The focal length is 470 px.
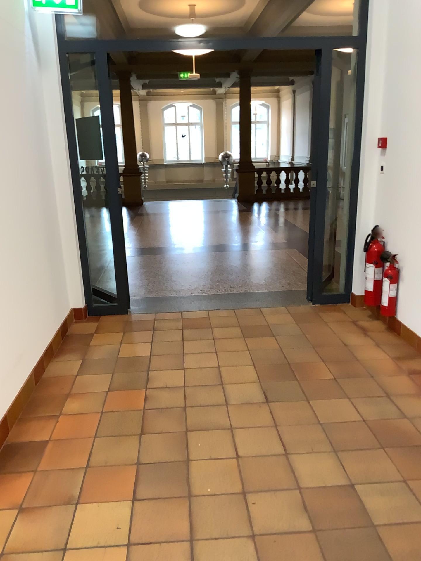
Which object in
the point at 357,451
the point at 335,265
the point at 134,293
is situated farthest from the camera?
the point at 134,293

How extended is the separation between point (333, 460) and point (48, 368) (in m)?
2.05

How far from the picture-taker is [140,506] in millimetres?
2053

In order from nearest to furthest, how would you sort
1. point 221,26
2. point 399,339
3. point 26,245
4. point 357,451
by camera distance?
point 357,451
point 26,245
point 399,339
point 221,26

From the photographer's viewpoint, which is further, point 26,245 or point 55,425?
point 26,245

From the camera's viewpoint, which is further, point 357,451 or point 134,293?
point 134,293

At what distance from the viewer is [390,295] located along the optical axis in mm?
3818

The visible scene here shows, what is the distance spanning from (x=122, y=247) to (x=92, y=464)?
2.31 m

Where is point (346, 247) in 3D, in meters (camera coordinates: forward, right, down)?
(4.46, 1.31, -0.26)

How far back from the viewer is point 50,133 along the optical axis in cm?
382

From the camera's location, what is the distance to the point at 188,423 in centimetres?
267

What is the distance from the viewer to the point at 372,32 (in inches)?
151

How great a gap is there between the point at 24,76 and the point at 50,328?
185cm

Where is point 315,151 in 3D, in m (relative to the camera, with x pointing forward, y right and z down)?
(4.14, 0.94, -1.09)

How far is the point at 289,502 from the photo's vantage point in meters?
2.06

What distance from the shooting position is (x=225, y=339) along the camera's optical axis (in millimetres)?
3793

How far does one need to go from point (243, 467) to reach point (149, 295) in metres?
2.77

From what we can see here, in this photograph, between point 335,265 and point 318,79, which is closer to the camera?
point 318,79

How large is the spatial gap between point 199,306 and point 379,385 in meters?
2.00

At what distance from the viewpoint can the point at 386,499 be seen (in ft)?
6.78

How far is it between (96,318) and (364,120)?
2963 mm

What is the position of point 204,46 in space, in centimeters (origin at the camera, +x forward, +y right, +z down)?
(393, -5, -193)

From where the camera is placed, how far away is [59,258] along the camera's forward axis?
3.93 m
